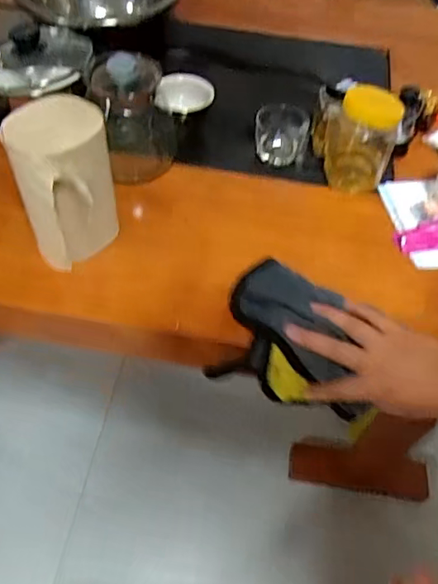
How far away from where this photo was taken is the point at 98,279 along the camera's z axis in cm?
58.1

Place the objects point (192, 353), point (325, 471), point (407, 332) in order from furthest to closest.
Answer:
1. point (325, 471)
2. point (192, 353)
3. point (407, 332)

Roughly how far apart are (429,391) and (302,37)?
0.675 metres

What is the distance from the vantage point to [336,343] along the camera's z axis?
0.520 meters

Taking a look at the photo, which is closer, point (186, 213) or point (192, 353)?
point (192, 353)

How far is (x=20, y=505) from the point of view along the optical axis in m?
1.137

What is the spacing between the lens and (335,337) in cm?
52.5

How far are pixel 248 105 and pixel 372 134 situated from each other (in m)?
0.359

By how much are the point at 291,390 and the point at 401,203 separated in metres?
0.288

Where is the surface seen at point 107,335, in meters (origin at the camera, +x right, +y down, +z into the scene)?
(-0.120, 0.047, 0.570)

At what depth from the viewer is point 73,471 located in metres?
1.188

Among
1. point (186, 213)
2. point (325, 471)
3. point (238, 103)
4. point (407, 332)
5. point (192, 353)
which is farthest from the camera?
point (325, 471)

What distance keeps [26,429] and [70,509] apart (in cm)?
21.1

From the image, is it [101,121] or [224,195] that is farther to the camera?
[224,195]

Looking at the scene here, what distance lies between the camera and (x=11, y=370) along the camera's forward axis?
124.1cm

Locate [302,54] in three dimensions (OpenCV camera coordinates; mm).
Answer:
(138, -395, 885)

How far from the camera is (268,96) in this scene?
906 millimetres

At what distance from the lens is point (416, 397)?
486mm

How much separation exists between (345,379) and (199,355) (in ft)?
0.496

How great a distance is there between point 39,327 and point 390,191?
1.506 ft

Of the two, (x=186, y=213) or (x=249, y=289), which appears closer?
(x=249, y=289)

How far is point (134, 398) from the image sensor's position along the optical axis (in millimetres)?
1270

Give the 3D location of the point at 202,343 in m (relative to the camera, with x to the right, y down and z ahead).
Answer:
(-0.018, 0.054, 0.550)
